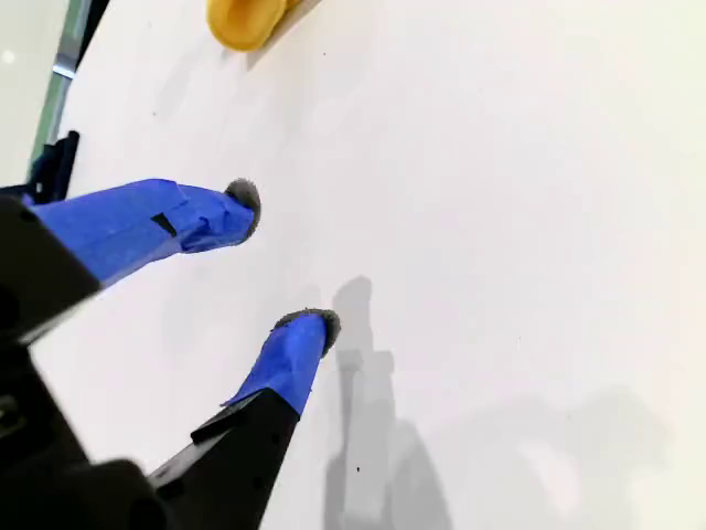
camera range to pixel column 611, row 178: 11.7 cm.
spatial distance pixel column 623, row 224 to pixel column 606, row 417: 4.3 cm.
pixel column 677, row 378 depth value: 10.1 cm.
pixel column 659, row 462 depth estimate: 10.0 cm.
pixel column 623, row 224 z distance from camera: 11.3 cm.
